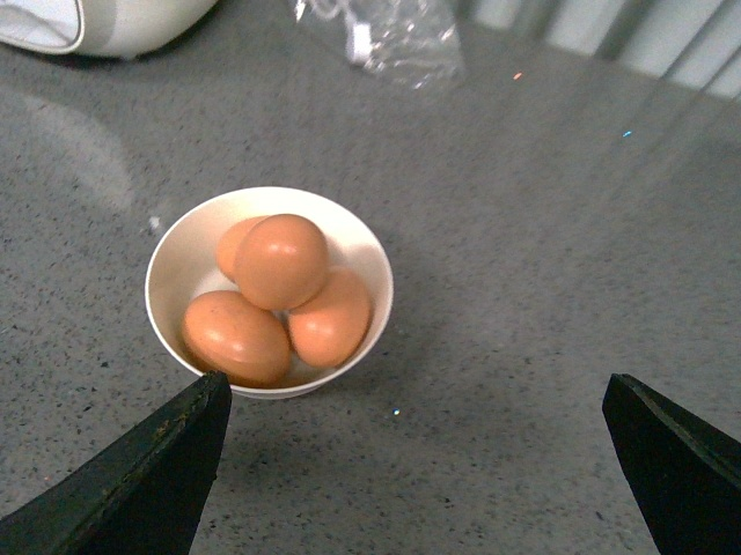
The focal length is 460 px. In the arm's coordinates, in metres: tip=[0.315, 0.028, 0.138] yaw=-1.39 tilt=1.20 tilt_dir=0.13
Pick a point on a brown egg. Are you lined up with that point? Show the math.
Brown egg: at (235, 338)
Where the gripper would land if lowered straight down: (339, 522)
Offset right in the image ≈ -0.055 m
Offset up in the image ≈ 0.064 m
Image right, in the arm's axes = (cos(yaw), sin(yaw)) = (cos(-1.39), sin(-1.39)) = (0.180, -0.984)
Image up, in the arm's axes = (-sin(yaw), cos(yaw)) = (0.984, 0.180)
Move = offset right * image right + offset up * image up = -0.055 * (0.180, -0.984) + 0.064 * (0.984, 0.180) = (0.053, 0.066) m
New position = tip + move = (0.315, 0.028) + (0.053, 0.066) = (0.368, 0.094) m
Distance to move = sqrt(0.053^2 + 0.066^2) = 0.085 m
Lined up (within 0.02 m)? 0.085 >= 0.02, so no
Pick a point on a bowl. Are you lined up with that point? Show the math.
Bowl: at (183, 271)
Where the gripper would land if lowered straight down: (339, 522)
Offset right in the image ≈ -0.091 m
Offset up in the image ≈ 0.106 m
Image right, in the arm's axes = (cos(yaw), sin(yaw)) = (cos(-1.39), sin(-1.39)) = (0.180, -0.984)
Image up, in the arm's axes = (-sin(yaw), cos(yaw)) = (0.984, 0.180)
Move = offset right * image right + offset up * image up = -0.091 * (0.180, -0.984) + 0.106 * (0.984, 0.180) = (0.088, 0.109) m
New position = tip + move = (0.315, 0.028) + (0.088, 0.109) = (0.403, 0.137) m
Distance to move = sqrt(0.088^2 + 0.109^2) = 0.140 m
Lined up (within 0.02 m)? 0.140 >= 0.02, so no
